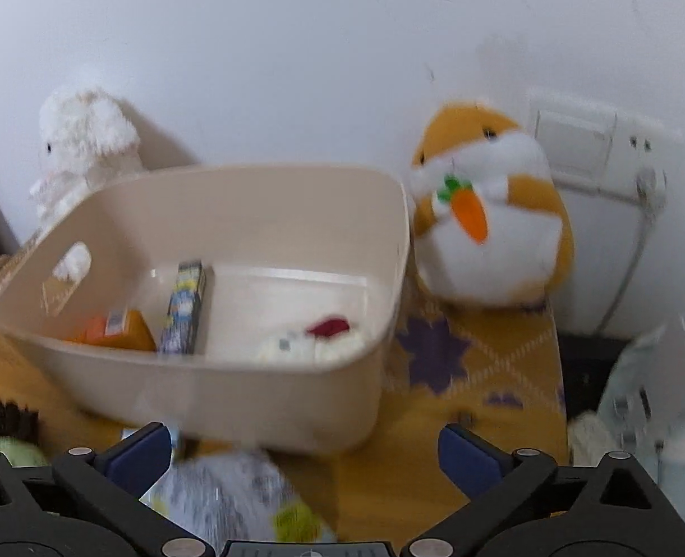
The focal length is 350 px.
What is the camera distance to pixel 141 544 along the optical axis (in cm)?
4.2

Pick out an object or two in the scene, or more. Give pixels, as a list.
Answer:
- beige plastic bin (224,391)
- orange bottle (117,329)
- white bunny plush (86,144)
- orange hamster plush (487,206)
- long colourful printed box (187,307)
- wall socket (600,144)

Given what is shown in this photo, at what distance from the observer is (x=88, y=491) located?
52mm

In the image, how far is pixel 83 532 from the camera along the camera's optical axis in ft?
0.13

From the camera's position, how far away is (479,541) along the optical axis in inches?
1.92

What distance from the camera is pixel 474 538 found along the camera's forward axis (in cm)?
5.0

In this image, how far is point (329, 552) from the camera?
0.159 feet

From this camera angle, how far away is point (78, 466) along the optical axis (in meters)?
0.06

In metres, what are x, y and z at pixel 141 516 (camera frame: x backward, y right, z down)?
(-0.050, -0.041, 0.048)

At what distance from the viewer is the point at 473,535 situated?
51mm
